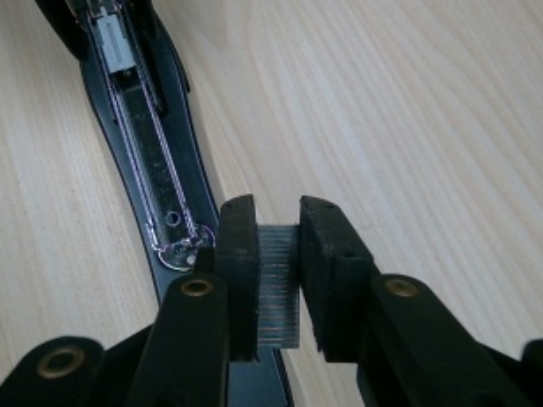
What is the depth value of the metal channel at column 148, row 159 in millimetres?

approx. 179 mm

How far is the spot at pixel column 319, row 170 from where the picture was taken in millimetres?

approx. 209 mm

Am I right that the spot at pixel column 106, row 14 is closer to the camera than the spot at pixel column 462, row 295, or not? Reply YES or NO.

YES

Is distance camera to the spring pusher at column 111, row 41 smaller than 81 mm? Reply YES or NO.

NO

